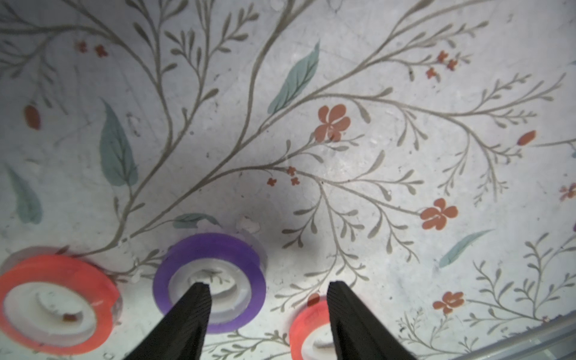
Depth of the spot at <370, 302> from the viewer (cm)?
Approximately 11.8 cm.
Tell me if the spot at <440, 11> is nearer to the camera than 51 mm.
Nope.
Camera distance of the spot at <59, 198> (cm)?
About 8.6 cm from the camera.
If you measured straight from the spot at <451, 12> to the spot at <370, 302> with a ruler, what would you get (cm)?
Somewhere around 13.3 cm.
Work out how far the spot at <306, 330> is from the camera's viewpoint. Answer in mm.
118 mm or so.
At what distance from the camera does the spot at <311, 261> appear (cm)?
It's roughly 10.6 cm from the lens.
